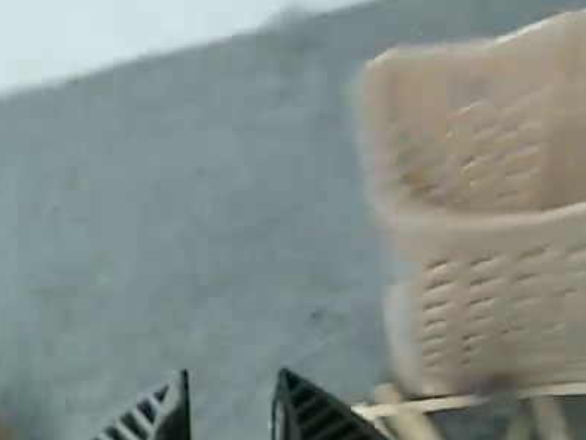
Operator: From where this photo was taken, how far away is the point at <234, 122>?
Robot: Looks like 43.6 centimeters.
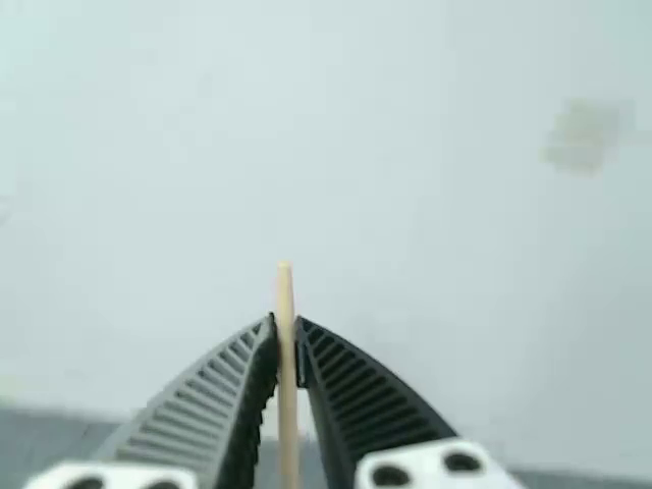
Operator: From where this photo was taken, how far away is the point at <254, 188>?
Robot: Looks like 40.7 centimeters.
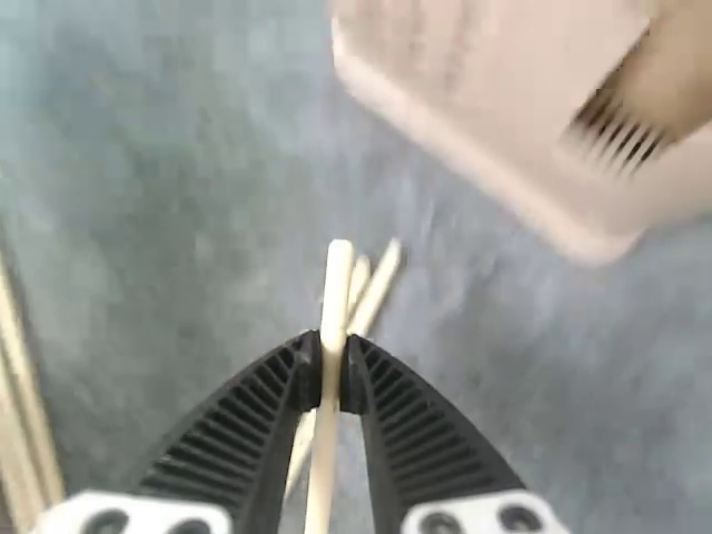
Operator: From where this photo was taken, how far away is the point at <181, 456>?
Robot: Looks like 8.7 centimeters.
